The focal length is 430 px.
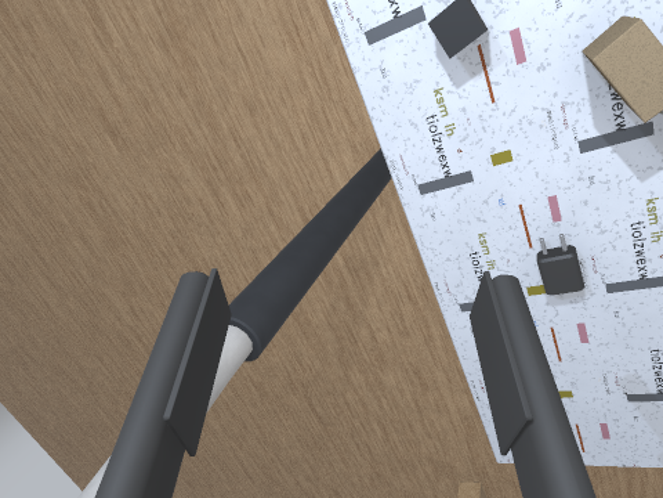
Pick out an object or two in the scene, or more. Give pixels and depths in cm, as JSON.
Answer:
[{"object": "plug", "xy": [560, 269], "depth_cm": 42.0}, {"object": "cube", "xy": [457, 26], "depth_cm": 34.5}]

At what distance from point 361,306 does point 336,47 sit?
0.993 meters

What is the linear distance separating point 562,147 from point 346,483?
2566 millimetres

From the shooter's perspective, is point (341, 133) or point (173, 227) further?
point (173, 227)

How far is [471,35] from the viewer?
13.56 inches

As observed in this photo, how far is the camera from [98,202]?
2091mm

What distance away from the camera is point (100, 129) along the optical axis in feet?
6.119

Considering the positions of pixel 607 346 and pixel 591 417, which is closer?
pixel 607 346

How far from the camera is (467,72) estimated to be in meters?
0.389

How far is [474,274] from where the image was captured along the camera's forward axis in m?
0.487

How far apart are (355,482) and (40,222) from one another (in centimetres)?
220.3

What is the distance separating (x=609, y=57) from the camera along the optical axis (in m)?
0.288

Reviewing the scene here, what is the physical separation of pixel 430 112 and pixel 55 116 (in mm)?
2014

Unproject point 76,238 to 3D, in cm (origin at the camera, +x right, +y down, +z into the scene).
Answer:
(-128.7, -5.3, 228.6)

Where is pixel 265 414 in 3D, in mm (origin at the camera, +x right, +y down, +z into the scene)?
(-362, 929, 2443)

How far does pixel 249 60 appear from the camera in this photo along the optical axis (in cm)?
146.5

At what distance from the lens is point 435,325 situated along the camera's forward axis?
1706 millimetres

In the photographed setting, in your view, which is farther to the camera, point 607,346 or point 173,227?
point 173,227
